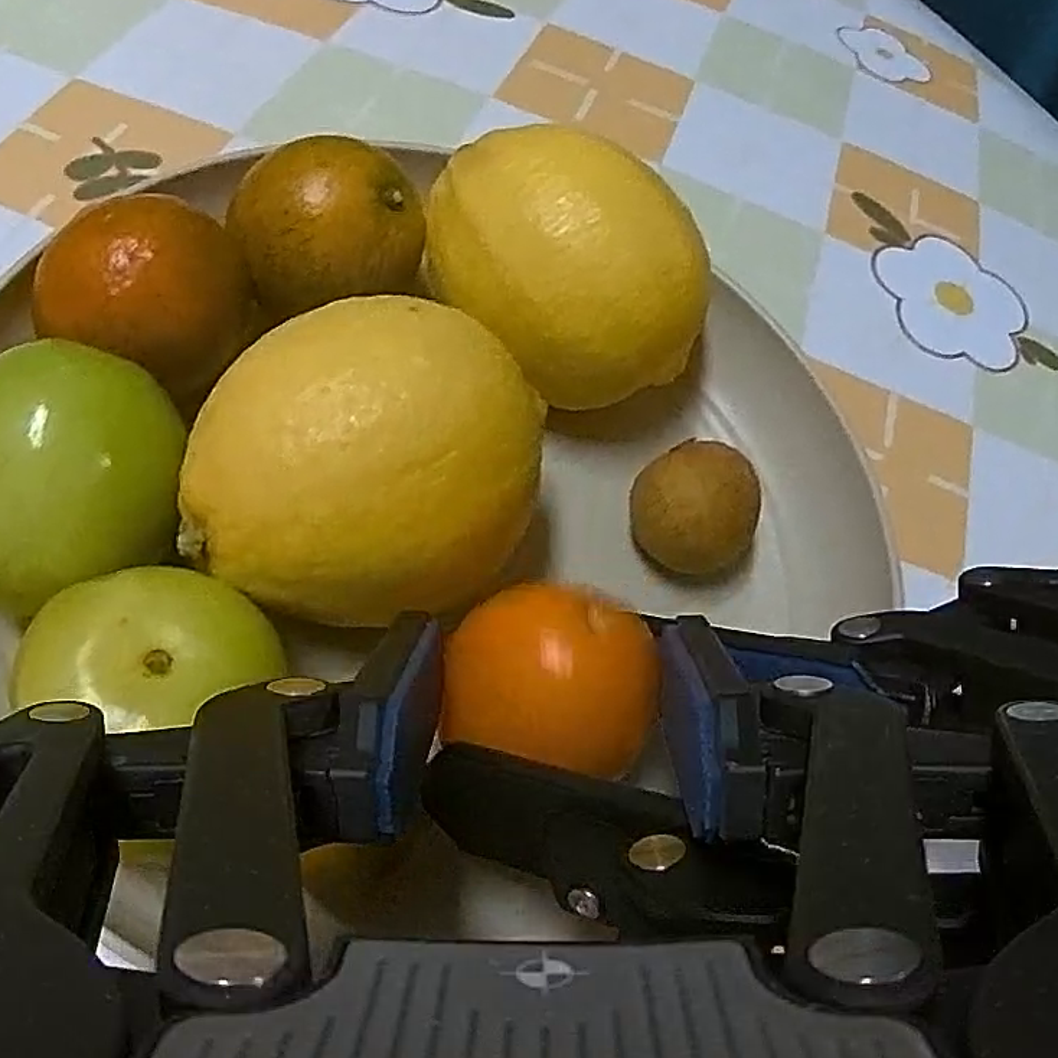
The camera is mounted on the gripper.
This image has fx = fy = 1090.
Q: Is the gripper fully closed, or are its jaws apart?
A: Partly open, jaws apart
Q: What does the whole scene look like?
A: A round, pale plate of fruit sits on a checked tablecloth with a flower pattern. The plate has yellow lemons, round green fruits, orange and brownish citrus-like fruits and a small round brown fruit. A black robotic gripper reaches in from the bottom of the view.
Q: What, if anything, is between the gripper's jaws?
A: The gripper has a bright orange, round fruit between its blue-padded jaws.
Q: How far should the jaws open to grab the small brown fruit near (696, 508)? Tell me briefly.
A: About 1.1 inches across.
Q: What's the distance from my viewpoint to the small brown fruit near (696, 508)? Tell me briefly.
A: Around 8.4 inches.
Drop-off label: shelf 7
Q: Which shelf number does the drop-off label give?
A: The drop-off label gives shelf 7.
